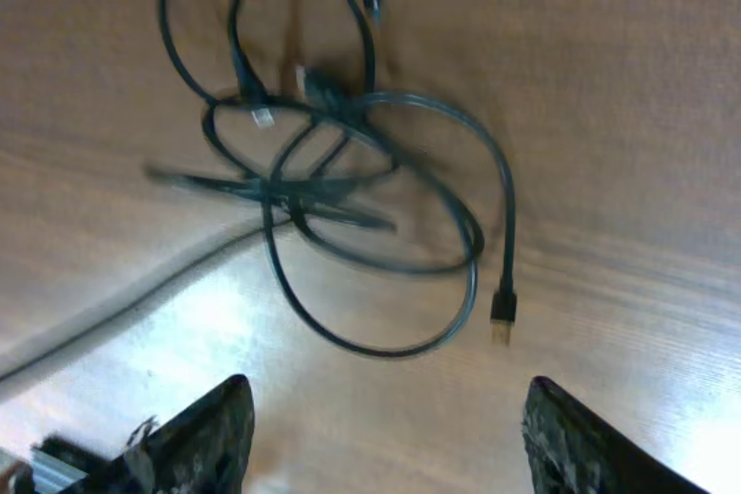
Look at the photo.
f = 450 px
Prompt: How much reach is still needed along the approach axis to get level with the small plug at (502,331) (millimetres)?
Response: 169 mm.

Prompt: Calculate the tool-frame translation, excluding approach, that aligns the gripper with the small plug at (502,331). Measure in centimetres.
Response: Right: 7.4 cm, down: 10.0 cm.

